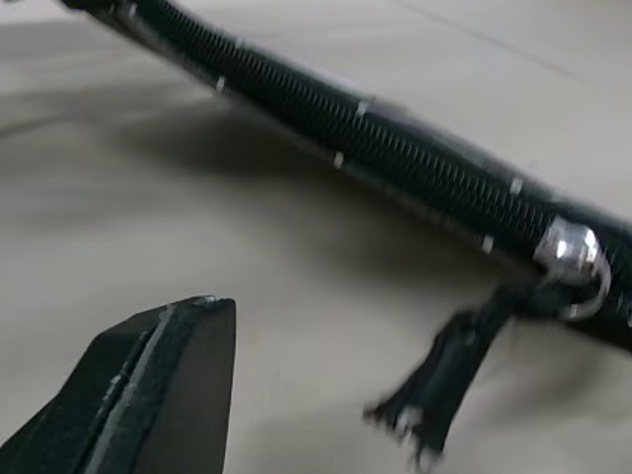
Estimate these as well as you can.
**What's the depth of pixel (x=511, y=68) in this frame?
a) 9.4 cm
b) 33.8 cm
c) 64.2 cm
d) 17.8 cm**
b

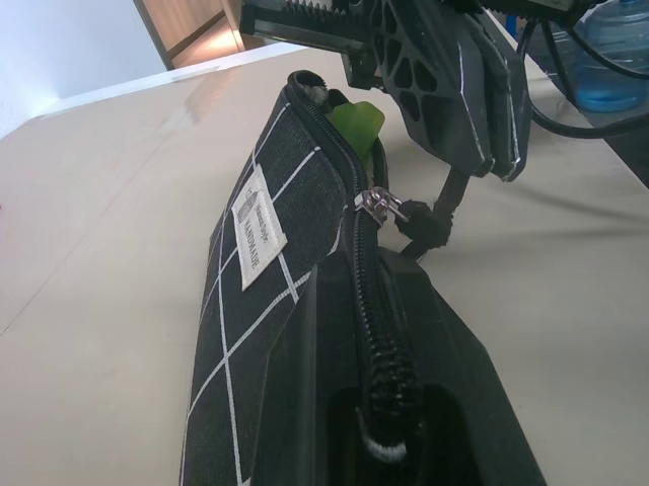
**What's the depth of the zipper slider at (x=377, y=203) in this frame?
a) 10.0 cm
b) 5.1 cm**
a

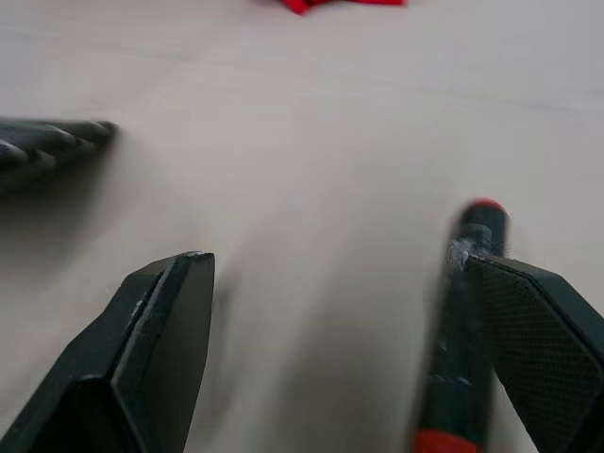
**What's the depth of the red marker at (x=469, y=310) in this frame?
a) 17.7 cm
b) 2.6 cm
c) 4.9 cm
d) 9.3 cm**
d

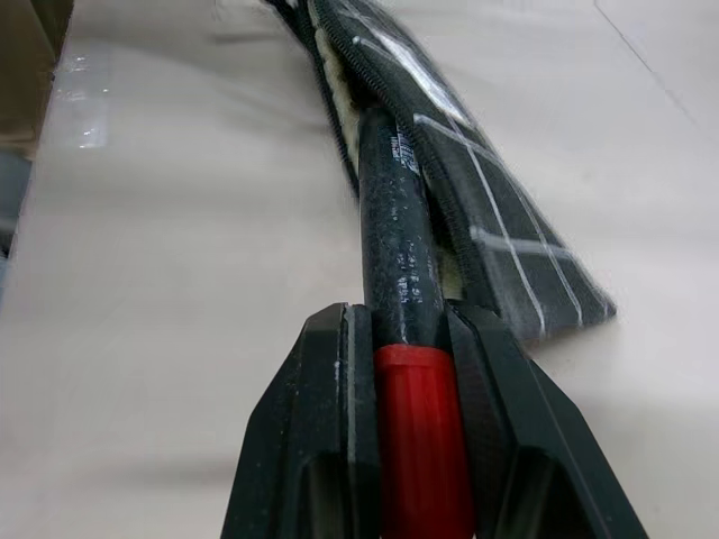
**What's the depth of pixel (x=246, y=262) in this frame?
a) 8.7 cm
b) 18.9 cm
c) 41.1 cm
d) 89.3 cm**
b

